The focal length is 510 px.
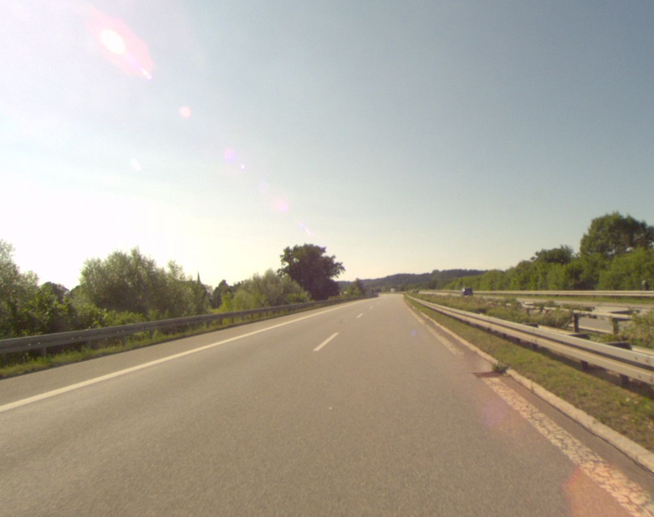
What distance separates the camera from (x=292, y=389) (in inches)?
347

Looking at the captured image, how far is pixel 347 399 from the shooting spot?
776cm

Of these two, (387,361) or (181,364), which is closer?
(387,361)

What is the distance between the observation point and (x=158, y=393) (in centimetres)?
912

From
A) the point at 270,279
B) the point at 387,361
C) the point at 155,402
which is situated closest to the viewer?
the point at 155,402

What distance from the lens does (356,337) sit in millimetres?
18344

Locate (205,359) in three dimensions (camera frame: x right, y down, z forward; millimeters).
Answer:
(-3134, 2715, 13807)

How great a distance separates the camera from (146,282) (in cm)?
3138

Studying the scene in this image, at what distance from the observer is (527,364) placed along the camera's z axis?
925 cm

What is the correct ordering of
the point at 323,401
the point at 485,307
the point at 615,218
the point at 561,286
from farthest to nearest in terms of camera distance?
the point at 615,218 → the point at 561,286 → the point at 485,307 → the point at 323,401

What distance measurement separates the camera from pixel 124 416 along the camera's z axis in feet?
24.4

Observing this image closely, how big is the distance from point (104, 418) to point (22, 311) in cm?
1672

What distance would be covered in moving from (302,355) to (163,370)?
3544mm

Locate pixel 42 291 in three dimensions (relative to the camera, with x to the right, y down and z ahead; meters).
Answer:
(-12.60, 1.58, 24.29)

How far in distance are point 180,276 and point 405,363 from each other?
2463cm

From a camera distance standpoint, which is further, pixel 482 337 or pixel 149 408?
pixel 482 337

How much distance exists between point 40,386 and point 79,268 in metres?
21.4

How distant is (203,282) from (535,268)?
1757 inches

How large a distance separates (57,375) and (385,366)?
292 inches

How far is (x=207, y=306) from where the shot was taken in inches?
1522

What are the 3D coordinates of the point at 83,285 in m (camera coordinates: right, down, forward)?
(-13.40, 1.60, 30.11)

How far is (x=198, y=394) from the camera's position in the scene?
8905 mm

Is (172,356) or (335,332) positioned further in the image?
(335,332)
